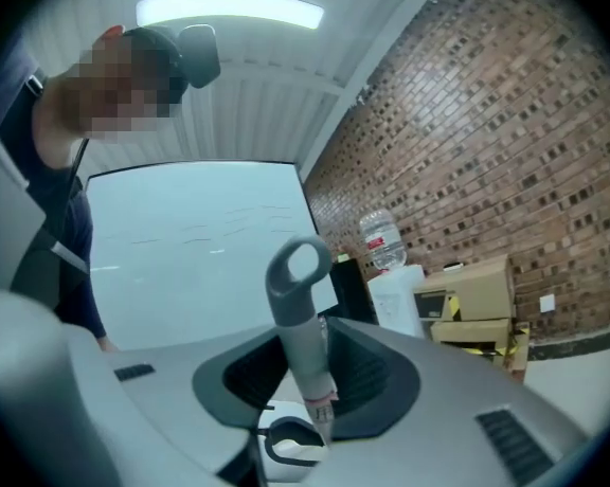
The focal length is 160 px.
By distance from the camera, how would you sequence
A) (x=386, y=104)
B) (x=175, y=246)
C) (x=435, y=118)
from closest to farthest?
1. (x=175, y=246)
2. (x=435, y=118)
3. (x=386, y=104)

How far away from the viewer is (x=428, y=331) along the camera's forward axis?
0.814m

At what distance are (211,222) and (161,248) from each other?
23.3 cm

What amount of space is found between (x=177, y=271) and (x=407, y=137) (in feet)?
5.207

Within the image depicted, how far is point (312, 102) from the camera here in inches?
62.31

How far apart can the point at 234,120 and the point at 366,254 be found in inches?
85.46

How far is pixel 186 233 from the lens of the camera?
579mm

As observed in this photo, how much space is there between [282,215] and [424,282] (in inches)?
36.78

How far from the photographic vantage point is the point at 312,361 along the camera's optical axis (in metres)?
0.085

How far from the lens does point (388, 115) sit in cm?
98.9

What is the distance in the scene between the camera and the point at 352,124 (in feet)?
4.434

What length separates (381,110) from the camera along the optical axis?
3.340ft

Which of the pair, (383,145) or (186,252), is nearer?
(186,252)

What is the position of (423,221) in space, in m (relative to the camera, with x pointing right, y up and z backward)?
(0.850, 0.152, -0.987)

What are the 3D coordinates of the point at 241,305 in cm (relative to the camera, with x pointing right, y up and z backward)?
(-25.0, -24.7, -59.1)

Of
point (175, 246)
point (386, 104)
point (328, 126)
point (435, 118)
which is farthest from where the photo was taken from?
point (328, 126)

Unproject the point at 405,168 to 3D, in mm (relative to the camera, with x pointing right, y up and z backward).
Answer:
(755, 560, -1016)

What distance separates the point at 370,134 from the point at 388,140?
0.214m

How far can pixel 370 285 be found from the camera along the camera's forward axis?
1.101 m

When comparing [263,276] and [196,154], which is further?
[196,154]

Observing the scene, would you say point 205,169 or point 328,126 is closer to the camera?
point 205,169

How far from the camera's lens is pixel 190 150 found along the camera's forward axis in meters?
1.672

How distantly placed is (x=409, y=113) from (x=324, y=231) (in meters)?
1.677
